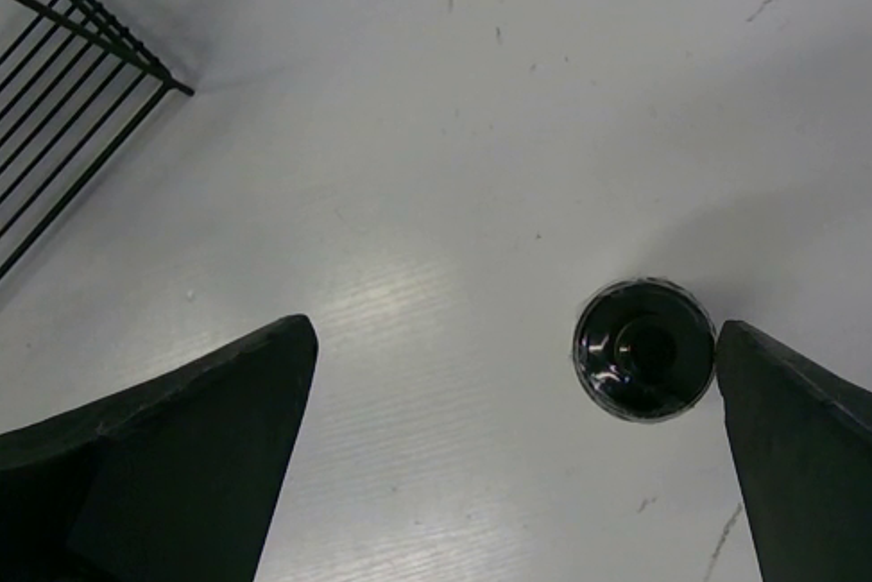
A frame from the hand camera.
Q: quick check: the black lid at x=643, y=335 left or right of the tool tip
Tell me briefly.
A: Right, I think.
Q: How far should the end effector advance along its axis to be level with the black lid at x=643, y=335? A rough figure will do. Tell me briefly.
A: 7 cm more.
